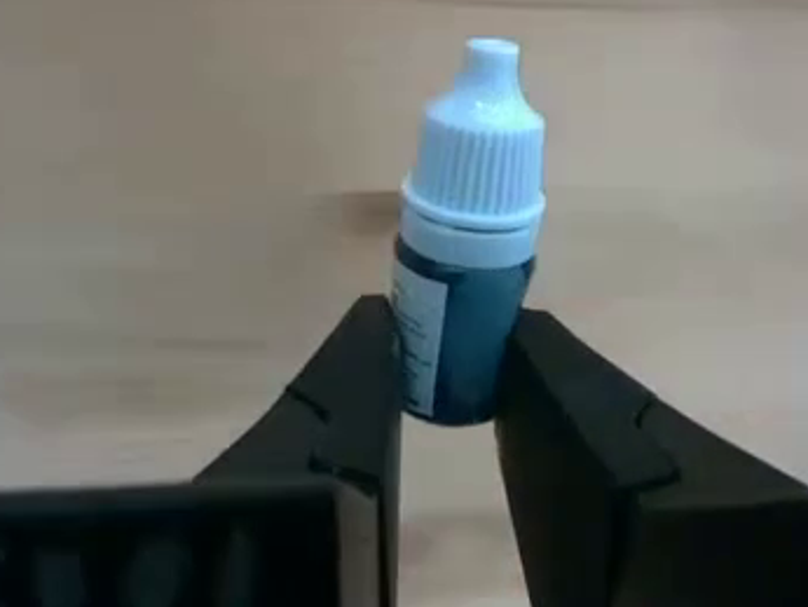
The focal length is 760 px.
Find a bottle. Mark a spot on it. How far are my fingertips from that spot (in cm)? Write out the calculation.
Where the fingertips would meet: pixel (456, 334), depth ≈ 11.0 cm
Bottle: pixel (469, 193), depth ≈ 8.6 cm
Ahead = object depth - fingertip depth = 8.6 - 11.0 = -2.4 cm
Right of the fingertips ≈ -0.1 cm
Down from the fingertips ≈ -2.0 cm
Distance = √(ahead² + right² + down²) = √((-2.4)² + (-0.1)² + (-2.0)²) = 3.1 cm
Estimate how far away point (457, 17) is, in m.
0.14
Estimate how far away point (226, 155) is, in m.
0.13
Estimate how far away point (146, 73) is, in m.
0.12
